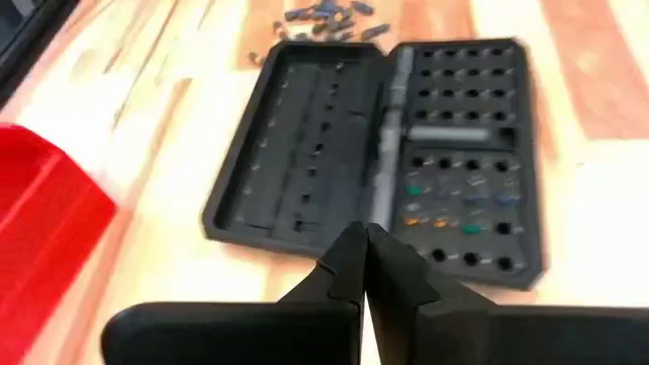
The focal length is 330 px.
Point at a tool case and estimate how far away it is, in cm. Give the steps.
Location: (381, 140)
Opposite edges: (241, 121), (533, 166)
Size in the image = √((533 − 241)² + (166 − 121)²) = 295 px
Physical size ≈ 18.8 cm
Depth = focal length × physical size ÷ size in the image = 330 × 18.8 ÷ 295 = 21.0 cm
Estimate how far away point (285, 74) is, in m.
0.262
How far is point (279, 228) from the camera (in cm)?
19.8
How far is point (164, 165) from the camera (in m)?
0.249
